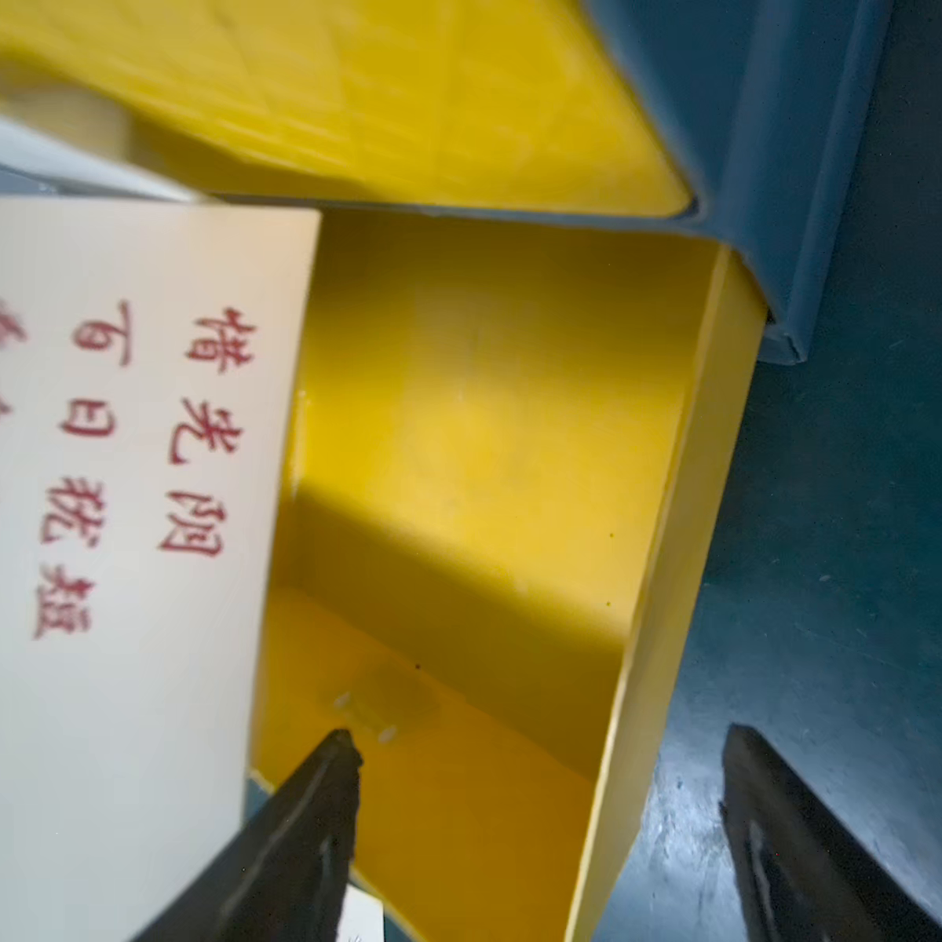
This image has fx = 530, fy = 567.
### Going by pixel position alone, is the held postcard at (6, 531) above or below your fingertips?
above

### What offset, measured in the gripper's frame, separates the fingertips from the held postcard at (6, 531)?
91 millimetres to the left, 37 millimetres up and 14 millimetres forward

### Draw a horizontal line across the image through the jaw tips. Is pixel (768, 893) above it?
no

